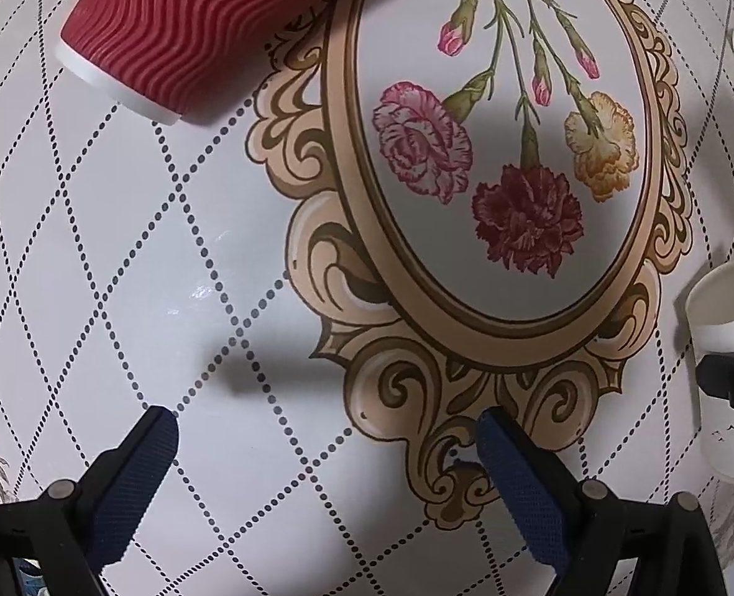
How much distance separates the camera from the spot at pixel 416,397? The depth is 0.148 m.
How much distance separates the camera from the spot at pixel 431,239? Approximately 0.143 m.
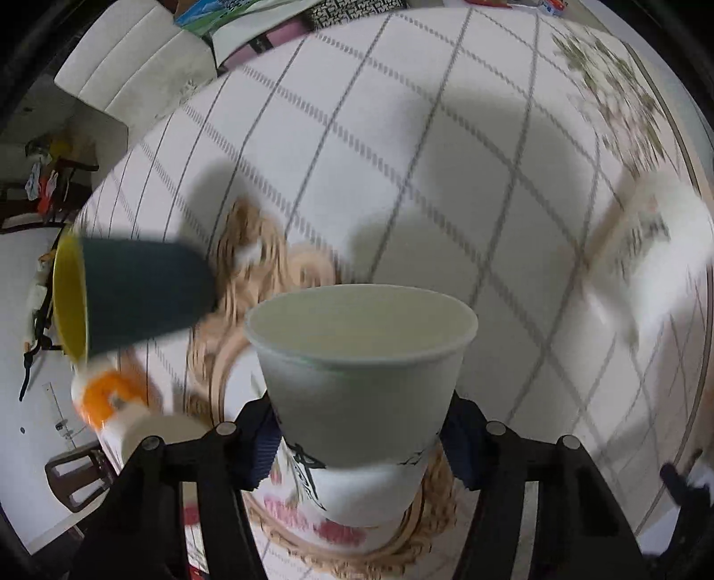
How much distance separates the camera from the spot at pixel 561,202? The depth is 0.138 m.
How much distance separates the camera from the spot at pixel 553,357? Approximately 0.151 m.
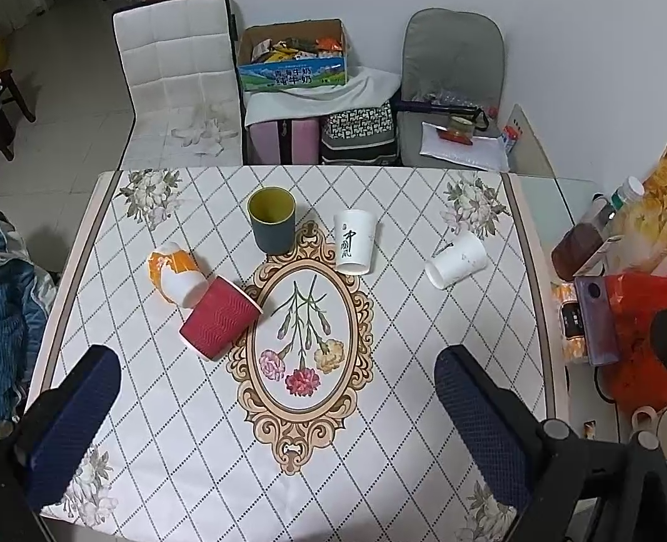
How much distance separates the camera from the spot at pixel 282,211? The depth is 0.605 m.
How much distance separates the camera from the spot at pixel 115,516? Approximately 0.420 m.
